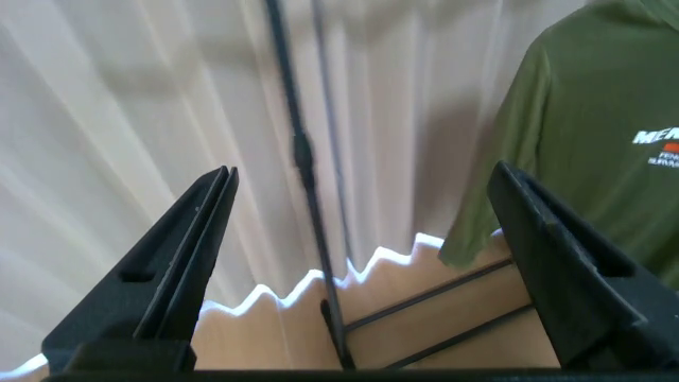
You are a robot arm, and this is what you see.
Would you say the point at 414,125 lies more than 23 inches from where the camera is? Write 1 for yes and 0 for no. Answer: 1
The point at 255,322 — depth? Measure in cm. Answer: Estimated at 117.1 centimetres.
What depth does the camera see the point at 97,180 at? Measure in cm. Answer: 68.8 centimetres, roughly.
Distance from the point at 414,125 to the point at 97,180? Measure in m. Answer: That's roughly 0.701 metres.
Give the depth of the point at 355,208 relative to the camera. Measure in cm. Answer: About 99.3 centimetres from the camera.
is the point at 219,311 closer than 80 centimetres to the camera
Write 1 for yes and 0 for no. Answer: 0
